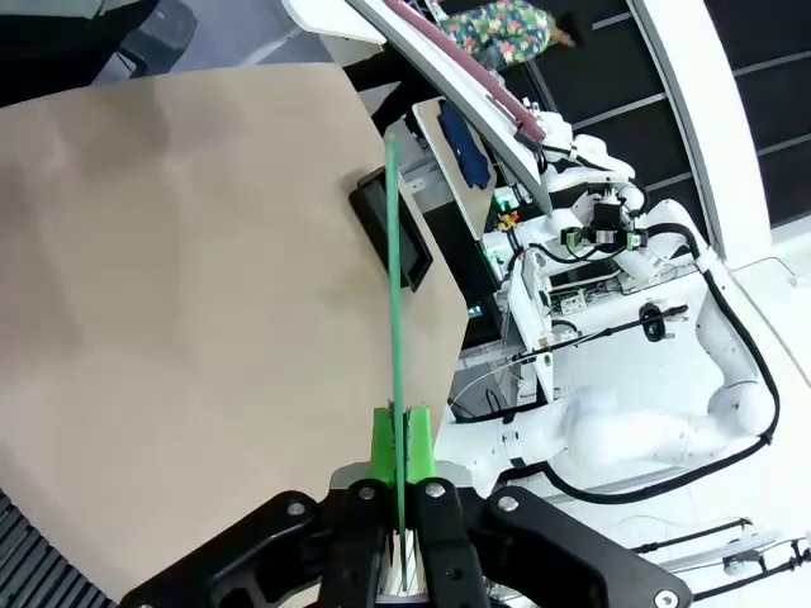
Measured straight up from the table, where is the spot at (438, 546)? about 25.2 cm
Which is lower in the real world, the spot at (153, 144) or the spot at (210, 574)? the spot at (153, 144)
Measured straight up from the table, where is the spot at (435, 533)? about 25.0 cm
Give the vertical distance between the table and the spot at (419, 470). about 23.7 cm
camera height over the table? about 29.7 cm
